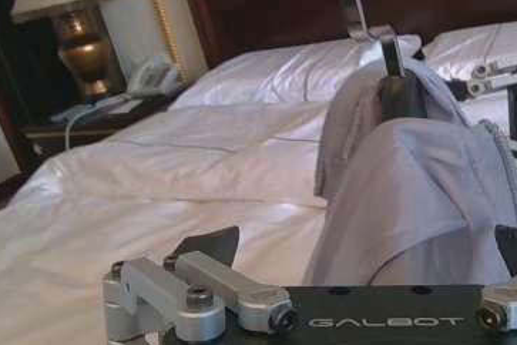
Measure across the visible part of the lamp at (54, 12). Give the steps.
True span ≈ 35.8 cm
Opposite edges: (12, 12), (97, 14)
Span in the image = sqrt((97 - 12)^2 + (14 - 12)^2) = 85 px
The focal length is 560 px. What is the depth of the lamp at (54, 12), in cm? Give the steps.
Depth = focal length * true span / span in the image = 560 * 35.8 / 85 = 235.9 cm
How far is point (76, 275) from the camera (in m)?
1.03
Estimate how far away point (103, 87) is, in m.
2.51
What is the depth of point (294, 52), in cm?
208.5
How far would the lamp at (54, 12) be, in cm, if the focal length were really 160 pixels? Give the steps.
Depth = focal length * true span / span in the image = 160 * 35.8 / 85 = 67.4 cm
